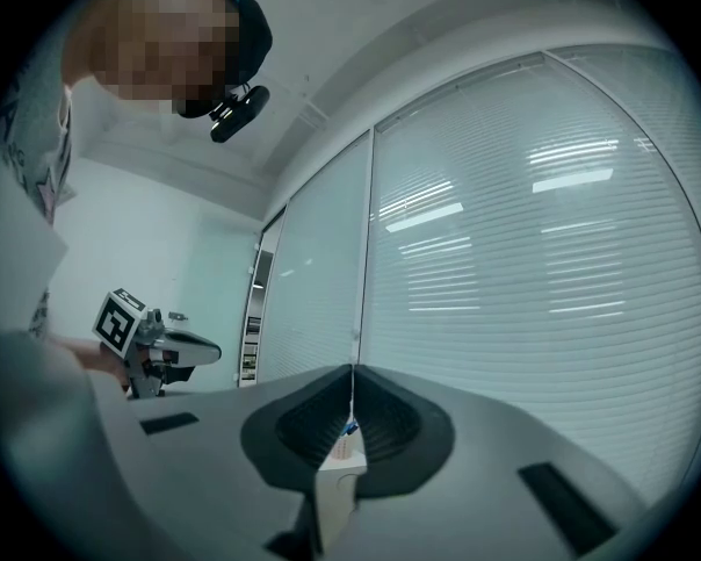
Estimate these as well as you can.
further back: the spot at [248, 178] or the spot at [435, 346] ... spot at [248, 178]
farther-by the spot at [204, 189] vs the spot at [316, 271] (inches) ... 31.1
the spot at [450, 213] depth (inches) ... 18.6
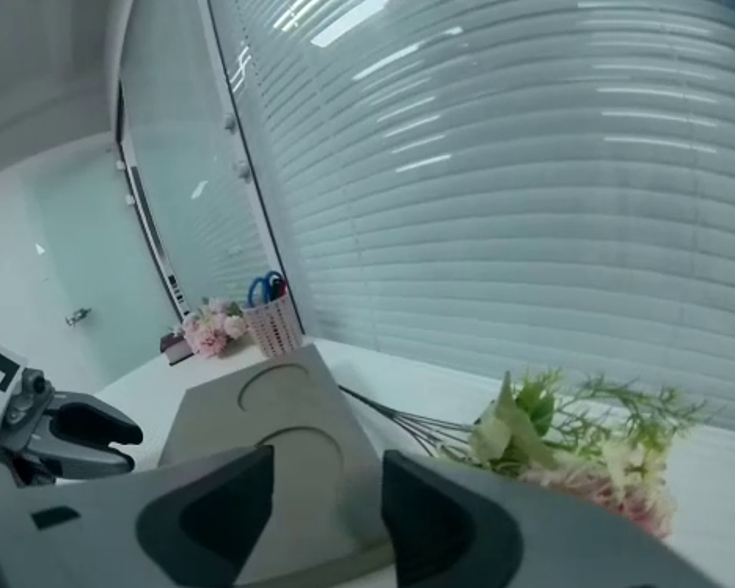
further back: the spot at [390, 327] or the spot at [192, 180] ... spot at [192, 180]
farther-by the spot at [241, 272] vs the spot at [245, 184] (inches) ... 7.4
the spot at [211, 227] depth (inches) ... 22.5
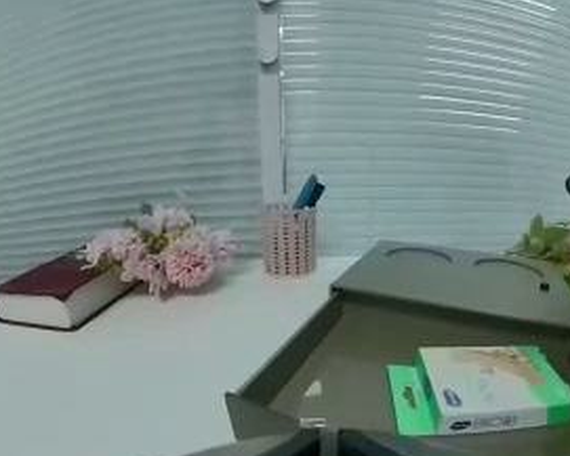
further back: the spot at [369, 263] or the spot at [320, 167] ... spot at [320, 167]
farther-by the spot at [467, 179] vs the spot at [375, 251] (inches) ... 5.0
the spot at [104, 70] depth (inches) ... 20.2
